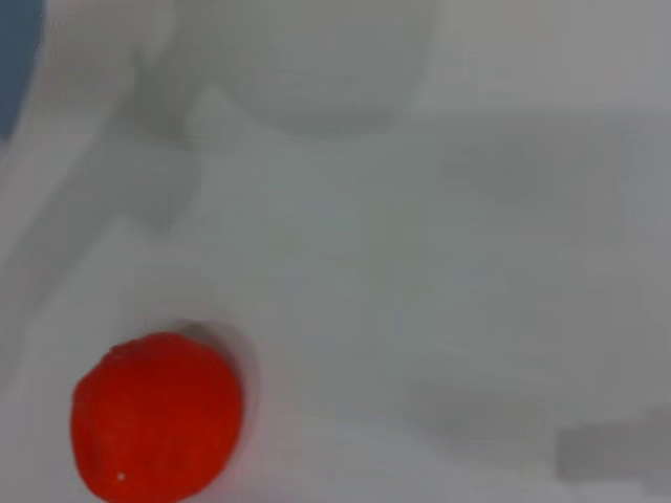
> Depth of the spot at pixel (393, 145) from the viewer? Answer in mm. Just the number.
304
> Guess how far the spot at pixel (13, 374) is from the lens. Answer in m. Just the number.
0.402
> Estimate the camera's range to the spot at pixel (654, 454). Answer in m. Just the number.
0.222
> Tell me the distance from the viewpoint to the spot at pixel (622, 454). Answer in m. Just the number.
0.227
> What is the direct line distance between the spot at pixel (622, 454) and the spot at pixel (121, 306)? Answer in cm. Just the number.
26.9
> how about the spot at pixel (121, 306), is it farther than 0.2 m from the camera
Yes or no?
Yes.
